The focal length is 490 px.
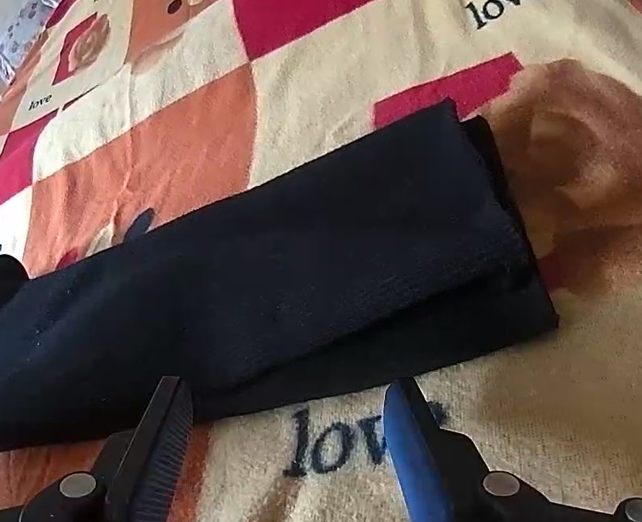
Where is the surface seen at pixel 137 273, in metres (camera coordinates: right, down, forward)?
(-0.080, 0.005, 0.203)

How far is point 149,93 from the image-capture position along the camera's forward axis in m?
0.38

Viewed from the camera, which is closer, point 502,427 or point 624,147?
point 502,427

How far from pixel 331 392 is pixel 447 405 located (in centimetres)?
4.0

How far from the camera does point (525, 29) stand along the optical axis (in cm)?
24.1

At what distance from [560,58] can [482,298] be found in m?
0.16

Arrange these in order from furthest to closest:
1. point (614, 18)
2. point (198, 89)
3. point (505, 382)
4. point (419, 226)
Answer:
point (198, 89)
point (614, 18)
point (419, 226)
point (505, 382)

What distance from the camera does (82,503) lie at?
0.222 feet

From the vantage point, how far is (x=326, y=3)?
1.072 feet

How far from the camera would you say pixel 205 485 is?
0.15 m

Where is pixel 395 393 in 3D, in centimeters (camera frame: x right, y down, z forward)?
(1.8, 3.1, 11.2)

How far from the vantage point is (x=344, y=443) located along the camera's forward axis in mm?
144

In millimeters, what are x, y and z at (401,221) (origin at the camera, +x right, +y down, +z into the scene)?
(27, -13, 162)

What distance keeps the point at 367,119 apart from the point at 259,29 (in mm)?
150

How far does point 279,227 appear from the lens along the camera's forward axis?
186 mm

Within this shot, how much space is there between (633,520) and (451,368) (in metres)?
0.08

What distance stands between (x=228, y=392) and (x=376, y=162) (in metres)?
0.10

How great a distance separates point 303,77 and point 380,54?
56 mm

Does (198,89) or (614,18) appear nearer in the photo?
(614,18)

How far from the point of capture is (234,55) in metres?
0.35

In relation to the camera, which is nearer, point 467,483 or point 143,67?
point 467,483

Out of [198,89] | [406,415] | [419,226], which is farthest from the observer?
[198,89]

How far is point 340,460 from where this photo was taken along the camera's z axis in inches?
5.49
